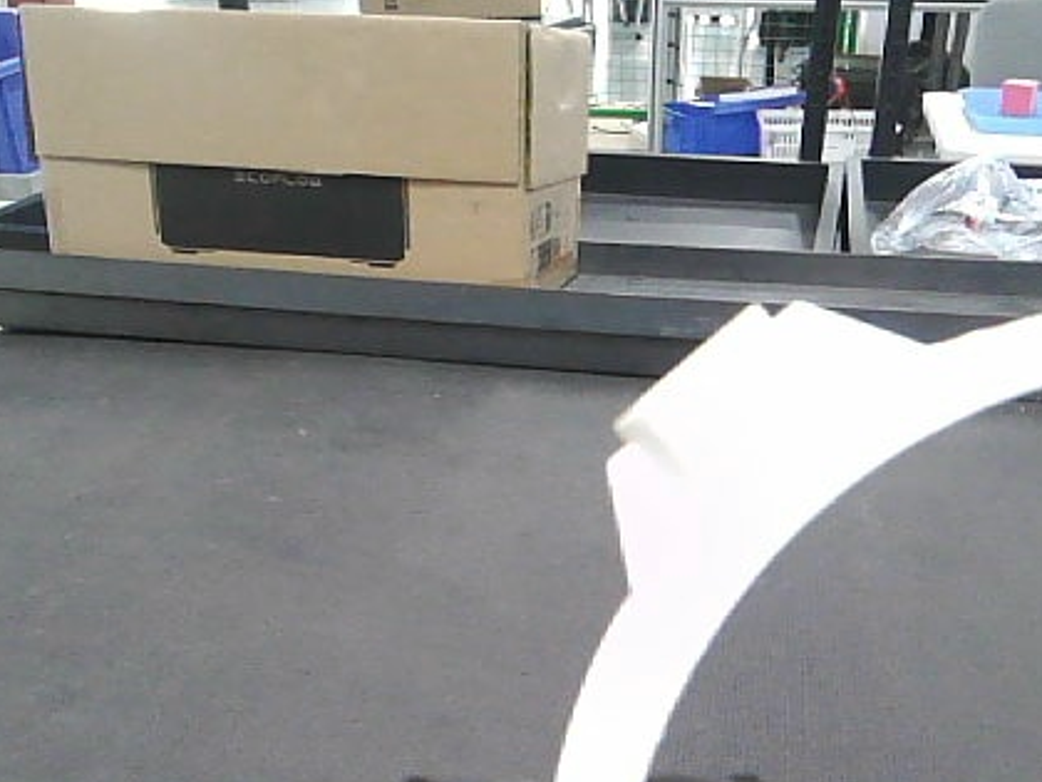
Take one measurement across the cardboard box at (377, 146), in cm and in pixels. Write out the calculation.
True size ≈ 51.0 cm
Opposite edges: (36, 133), (586, 155)
Size in the image = sqrt((586 - 36)^2 + (155 - 133)^2) = 550 px
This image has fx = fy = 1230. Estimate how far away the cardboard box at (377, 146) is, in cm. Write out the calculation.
Depth = focal length * true size / size in the image = 1230 * 51.0 / 550 = 114.1 cm
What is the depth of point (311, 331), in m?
1.17
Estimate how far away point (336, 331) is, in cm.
116.0
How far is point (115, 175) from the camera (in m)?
1.15
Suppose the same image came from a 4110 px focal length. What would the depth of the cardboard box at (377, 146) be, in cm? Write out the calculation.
Depth = focal length * true size / size in the image = 4110 * 51.0 / 550 = 381.1 cm
